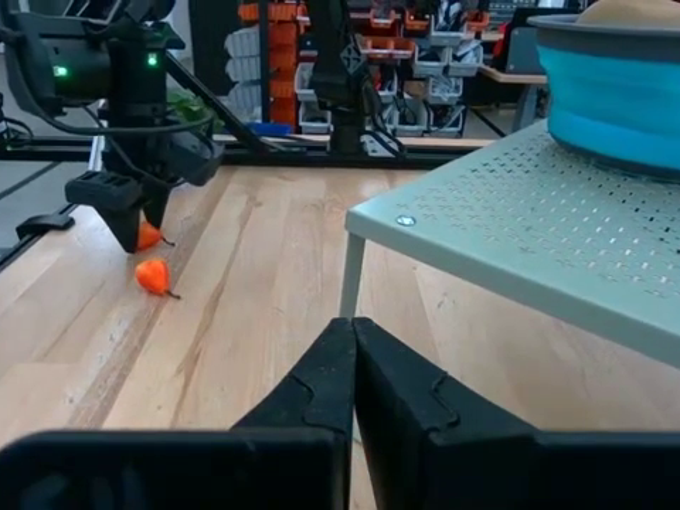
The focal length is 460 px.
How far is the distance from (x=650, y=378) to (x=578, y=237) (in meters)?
0.21

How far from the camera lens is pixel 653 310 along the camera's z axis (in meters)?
0.17

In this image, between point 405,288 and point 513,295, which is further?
point 405,288

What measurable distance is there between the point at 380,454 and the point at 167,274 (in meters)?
0.38

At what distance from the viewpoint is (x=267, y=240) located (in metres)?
0.52

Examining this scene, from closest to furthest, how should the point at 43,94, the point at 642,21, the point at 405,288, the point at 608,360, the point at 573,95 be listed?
1. the point at 642,21
2. the point at 573,95
3. the point at 43,94
4. the point at 608,360
5. the point at 405,288

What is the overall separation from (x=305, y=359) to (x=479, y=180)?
0.22 metres

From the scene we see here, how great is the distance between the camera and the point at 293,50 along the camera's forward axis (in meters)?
2.49

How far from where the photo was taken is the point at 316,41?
634 mm

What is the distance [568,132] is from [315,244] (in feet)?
0.92

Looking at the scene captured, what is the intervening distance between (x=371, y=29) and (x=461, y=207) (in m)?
2.23

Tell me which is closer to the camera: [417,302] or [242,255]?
[417,302]

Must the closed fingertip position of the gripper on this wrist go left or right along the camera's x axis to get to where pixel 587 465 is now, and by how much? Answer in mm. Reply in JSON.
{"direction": "right", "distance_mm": 17}

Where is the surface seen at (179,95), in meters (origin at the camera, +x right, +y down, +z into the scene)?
(-0.215, -0.212, 0.593)

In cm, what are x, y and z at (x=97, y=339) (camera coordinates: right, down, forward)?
(-19.9, 6.9, 35.8)

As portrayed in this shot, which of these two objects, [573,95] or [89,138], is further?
[89,138]

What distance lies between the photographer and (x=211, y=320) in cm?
38.9

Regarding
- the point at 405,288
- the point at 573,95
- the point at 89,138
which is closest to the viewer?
the point at 573,95

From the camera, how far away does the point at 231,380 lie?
33.0cm

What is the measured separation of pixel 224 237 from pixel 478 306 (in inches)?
11.18

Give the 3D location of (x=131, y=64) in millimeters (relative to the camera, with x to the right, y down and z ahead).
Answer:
(-185, -169, 390)

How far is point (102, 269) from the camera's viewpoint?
448mm

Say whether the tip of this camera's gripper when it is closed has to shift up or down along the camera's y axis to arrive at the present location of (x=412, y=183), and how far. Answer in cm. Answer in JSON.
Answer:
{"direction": "up", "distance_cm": 6.0}

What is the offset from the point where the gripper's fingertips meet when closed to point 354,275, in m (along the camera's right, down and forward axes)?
(0.006, -0.008, 0.142)

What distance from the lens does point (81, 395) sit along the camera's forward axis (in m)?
0.31

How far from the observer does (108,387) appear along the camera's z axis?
1.032 feet

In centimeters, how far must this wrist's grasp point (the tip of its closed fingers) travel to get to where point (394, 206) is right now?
14.0
